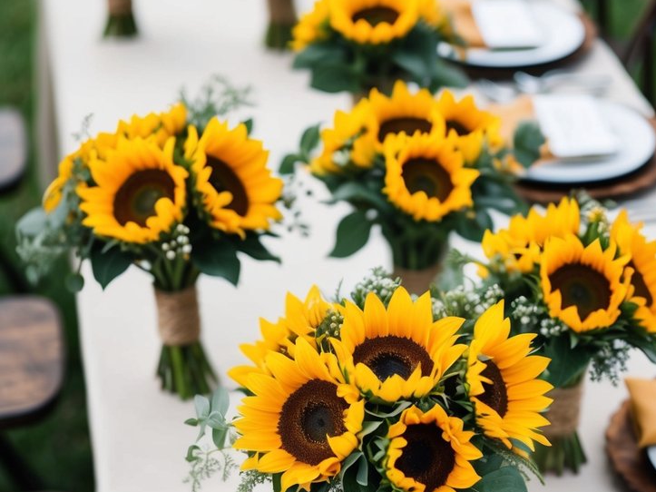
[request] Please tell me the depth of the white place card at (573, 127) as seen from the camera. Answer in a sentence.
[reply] The white place card at (573, 127) is at a depth of 2.59 metres.
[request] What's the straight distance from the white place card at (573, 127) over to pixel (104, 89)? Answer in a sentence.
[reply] From the white place card at (573, 127) to pixel (104, 89) it is 0.79 metres.
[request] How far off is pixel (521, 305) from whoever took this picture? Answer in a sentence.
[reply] Seen from the camera, pixel (521, 305) lies at a depth of 1.93 metres.
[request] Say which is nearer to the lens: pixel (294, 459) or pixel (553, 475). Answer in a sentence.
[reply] Weighing pixel (294, 459) against pixel (553, 475) for camera distance, the nearer is pixel (294, 459).
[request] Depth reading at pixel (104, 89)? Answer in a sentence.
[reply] Pixel (104, 89) is at a depth of 2.91 metres.
